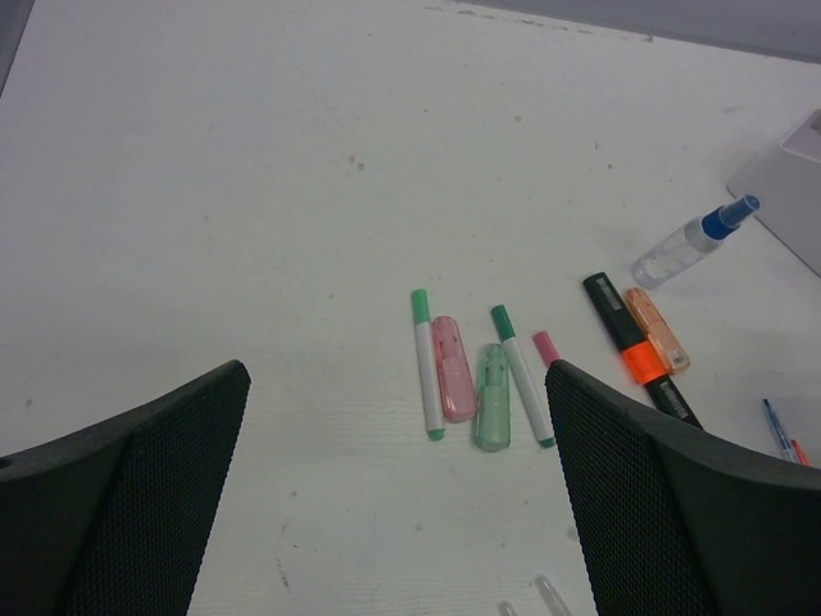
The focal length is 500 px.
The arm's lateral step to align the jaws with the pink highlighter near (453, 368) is 37 millimeters right.
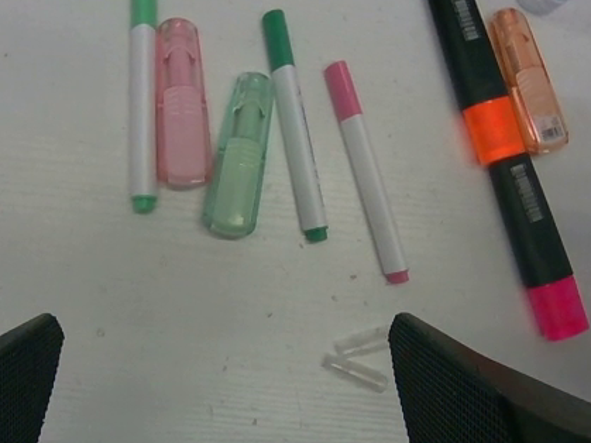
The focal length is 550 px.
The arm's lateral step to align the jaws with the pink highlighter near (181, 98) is 24 millimeters left.
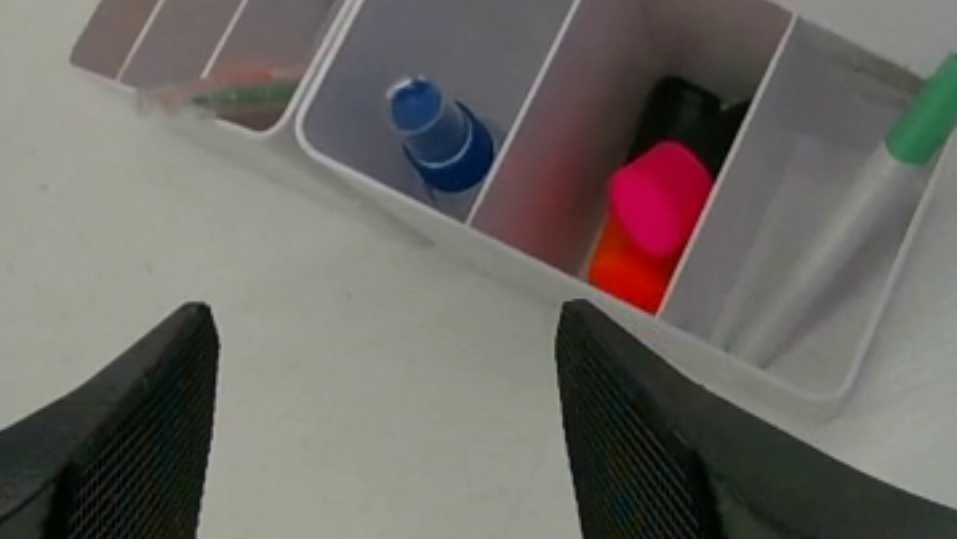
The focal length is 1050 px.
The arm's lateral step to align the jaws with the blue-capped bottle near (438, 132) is 12 millimeters right.
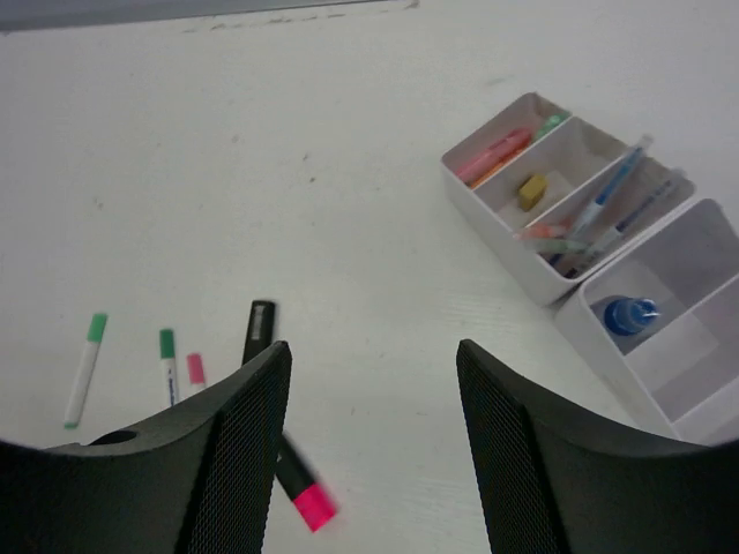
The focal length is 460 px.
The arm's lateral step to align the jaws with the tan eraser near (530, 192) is 128 millimeters right.
